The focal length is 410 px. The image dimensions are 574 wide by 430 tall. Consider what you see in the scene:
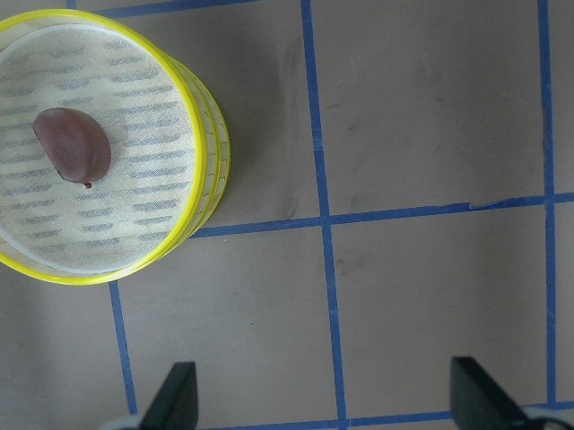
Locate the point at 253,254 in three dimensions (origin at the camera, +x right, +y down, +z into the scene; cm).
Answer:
(-4.3, 4.7, 45.8)

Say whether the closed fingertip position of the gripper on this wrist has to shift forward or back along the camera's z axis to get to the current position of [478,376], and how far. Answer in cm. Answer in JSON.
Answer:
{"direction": "back", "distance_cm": 3.2}

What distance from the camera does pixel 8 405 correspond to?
19.39 inches

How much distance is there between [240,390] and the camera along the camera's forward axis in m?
0.480

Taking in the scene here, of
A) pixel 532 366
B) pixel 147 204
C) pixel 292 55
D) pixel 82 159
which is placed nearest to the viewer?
pixel 82 159

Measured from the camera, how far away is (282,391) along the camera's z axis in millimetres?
479

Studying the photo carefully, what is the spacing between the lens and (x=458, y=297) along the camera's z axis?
0.457 metres

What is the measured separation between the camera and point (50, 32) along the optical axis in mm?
341

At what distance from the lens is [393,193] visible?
0.444 metres

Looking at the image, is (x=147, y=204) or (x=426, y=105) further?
(x=426, y=105)

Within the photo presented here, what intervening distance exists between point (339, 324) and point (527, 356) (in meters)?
0.215

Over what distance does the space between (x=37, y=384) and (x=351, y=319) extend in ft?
1.241

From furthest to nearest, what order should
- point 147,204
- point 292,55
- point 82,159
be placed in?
point 292,55 > point 147,204 > point 82,159

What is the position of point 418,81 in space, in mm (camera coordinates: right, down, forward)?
(130, -136, 427)

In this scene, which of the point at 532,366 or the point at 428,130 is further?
the point at 532,366

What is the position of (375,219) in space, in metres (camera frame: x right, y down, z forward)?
(0.090, 0.007, 0.448)

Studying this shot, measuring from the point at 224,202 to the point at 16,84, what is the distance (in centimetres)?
21.4

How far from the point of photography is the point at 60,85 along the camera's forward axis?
355mm

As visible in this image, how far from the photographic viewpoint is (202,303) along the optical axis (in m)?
0.467

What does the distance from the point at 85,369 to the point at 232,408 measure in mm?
178

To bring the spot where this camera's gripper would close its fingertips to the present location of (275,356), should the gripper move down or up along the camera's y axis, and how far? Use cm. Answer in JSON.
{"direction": "down", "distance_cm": 10.6}

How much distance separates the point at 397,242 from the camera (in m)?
0.451

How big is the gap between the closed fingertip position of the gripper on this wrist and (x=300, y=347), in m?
0.325

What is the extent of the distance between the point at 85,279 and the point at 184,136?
144mm

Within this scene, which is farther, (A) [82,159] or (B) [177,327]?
(B) [177,327]

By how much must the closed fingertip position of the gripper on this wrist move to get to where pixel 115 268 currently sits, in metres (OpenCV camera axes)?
(-0.166, -0.011, 0.204)

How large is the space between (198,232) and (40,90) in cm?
19.8
